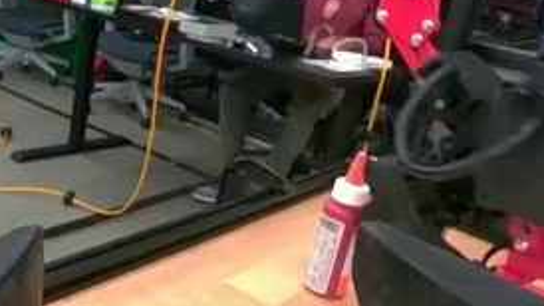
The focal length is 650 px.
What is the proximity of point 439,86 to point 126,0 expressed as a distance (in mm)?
2245

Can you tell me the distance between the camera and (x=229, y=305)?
19.17 inches

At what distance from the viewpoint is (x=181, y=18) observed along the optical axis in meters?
2.371

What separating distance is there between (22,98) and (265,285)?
3416 mm

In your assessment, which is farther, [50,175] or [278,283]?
[50,175]

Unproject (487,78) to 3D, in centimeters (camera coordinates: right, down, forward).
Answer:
(12.5, -4.5, 41.5)

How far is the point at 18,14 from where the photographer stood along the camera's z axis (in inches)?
138.03

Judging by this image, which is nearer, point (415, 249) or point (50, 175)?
point (415, 249)

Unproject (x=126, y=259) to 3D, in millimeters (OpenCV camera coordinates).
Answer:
(-114, 83, 490)

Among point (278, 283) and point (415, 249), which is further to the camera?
point (278, 283)

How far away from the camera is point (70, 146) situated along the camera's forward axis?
2980 mm

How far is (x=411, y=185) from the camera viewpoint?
41.8 cm

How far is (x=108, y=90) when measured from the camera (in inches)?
141.46

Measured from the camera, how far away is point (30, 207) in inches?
91.51

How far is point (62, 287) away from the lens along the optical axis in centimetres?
43.7

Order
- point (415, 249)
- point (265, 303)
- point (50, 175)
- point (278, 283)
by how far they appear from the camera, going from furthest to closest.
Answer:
point (50, 175) → point (278, 283) → point (265, 303) → point (415, 249)

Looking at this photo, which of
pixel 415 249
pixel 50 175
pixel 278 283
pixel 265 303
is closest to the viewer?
pixel 415 249

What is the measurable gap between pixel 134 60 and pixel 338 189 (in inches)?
103.63

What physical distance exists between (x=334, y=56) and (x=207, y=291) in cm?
192.6

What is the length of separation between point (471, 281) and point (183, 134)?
3526 mm

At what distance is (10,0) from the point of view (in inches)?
157.00

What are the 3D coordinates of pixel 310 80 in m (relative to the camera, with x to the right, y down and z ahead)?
(0.109, -0.229, 2.086)

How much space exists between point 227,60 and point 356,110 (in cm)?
58.9
